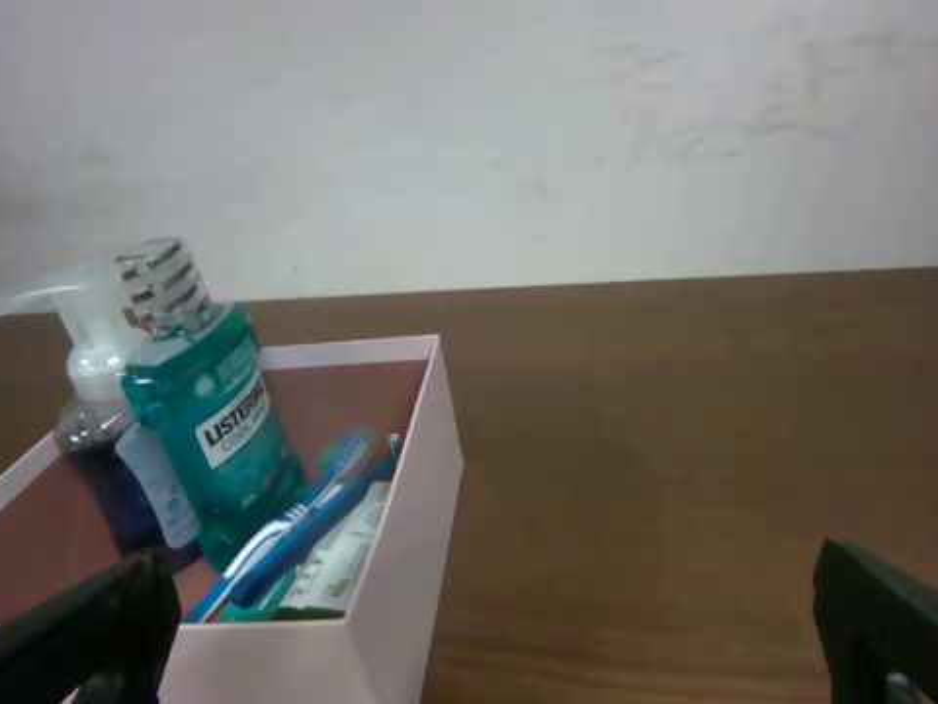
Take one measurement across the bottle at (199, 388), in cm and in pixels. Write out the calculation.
Actual size ≈ 15.5 cm
Edge pixels: (146, 242), (252, 533)
Size in the image = √((252 - 146)² + (533 - 242)²) = 310 px
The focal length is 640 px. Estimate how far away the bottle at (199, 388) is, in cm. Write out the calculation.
Distance from the camera = focal length · actual size / size in the image = 640 · 15.5 / 310 = 32.0 cm
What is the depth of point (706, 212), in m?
0.574
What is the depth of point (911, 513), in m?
0.319
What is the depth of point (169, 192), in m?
0.661
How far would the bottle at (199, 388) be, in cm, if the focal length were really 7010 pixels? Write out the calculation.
Distance from the camera = focal length · actual size / size in the image = 7010 · 15.5 / 310 = 350.5 cm
